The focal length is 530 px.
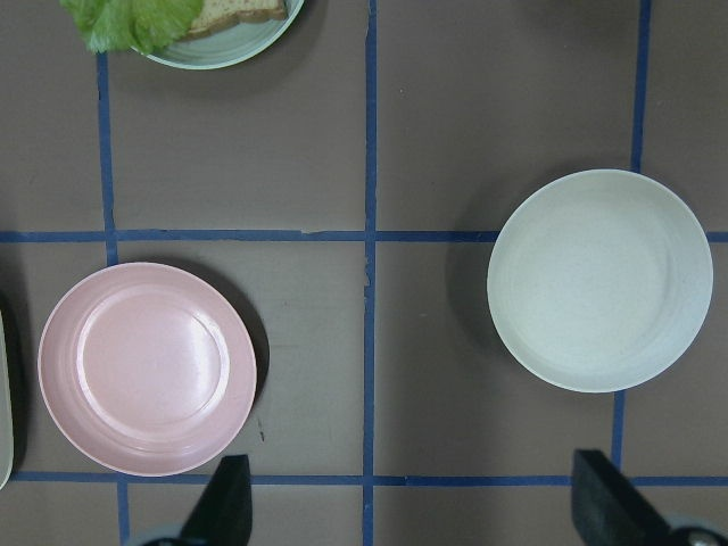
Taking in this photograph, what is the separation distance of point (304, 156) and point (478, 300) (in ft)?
0.70

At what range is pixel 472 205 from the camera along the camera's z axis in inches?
19.36

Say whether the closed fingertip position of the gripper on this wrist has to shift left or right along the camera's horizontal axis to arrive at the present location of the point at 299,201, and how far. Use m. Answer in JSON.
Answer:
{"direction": "left", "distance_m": 0.075}

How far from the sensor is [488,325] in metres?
0.50

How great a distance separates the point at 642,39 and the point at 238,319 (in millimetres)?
446

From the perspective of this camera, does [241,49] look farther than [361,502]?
No

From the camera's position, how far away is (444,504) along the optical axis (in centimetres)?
52.4

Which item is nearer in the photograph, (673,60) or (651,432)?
(673,60)

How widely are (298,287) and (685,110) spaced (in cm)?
39.2

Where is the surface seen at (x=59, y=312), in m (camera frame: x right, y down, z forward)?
(-0.285, 0.034, 0.489)

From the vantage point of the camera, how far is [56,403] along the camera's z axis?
49.8cm

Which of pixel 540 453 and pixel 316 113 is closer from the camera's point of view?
pixel 316 113

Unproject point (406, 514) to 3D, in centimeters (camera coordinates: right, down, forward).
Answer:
(4.0, 23.9, 52.6)

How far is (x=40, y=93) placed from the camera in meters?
0.48

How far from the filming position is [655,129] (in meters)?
0.48

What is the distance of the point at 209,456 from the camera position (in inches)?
19.60

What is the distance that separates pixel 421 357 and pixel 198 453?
0.23 meters

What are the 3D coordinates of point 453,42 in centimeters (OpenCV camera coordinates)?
(7.8, -21.0, 47.6)

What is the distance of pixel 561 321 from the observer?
0.50 m

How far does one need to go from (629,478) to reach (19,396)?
60.6 centimetres

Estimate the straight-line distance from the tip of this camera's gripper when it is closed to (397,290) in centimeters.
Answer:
34.4

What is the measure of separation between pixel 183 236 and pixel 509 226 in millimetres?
301

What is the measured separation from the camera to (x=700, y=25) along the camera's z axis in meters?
0.47

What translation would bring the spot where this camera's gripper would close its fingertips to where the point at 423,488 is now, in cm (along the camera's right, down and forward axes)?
(4.4, 15.4, 36.2)

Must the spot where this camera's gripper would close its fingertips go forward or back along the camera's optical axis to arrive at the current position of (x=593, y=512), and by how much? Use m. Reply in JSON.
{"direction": "back", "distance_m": 0.027}
